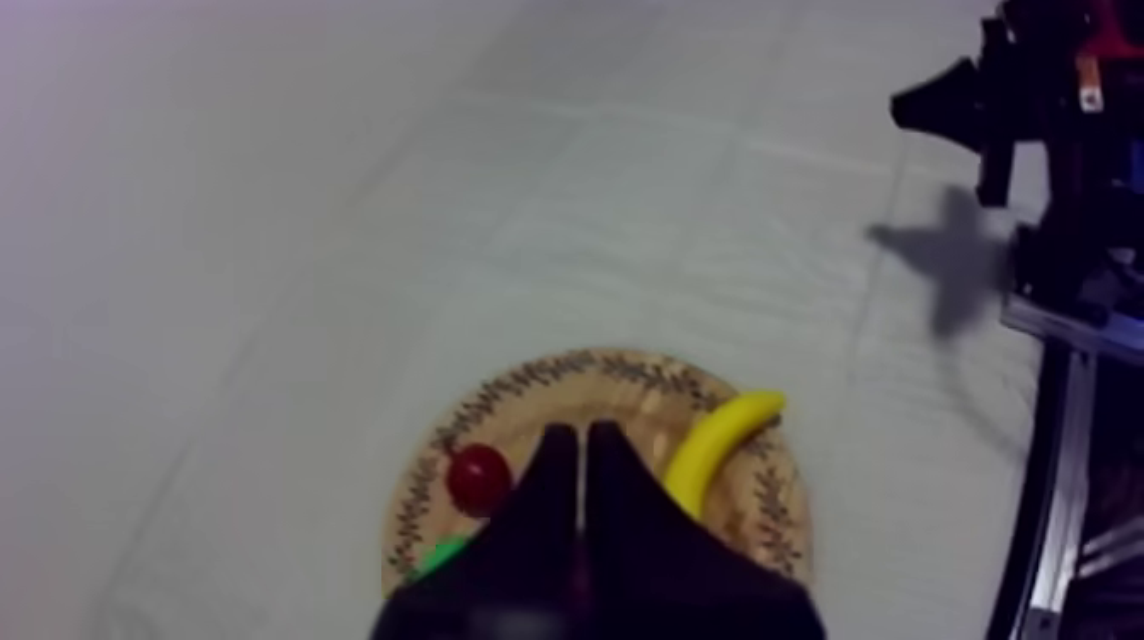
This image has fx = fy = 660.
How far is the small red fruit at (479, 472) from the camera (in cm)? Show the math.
Physical size ≈ 5.8 cm
Opposite edges: (479, 443), (479, 518)
Apparent size = 518 - 443 = 75 px
Distance = focal length * physical size / apparent size = 660 * 5.8 / 75 = 51.0 cm
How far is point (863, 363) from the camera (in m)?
0.49
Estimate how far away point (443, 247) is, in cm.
68.8
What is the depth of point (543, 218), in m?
0.68
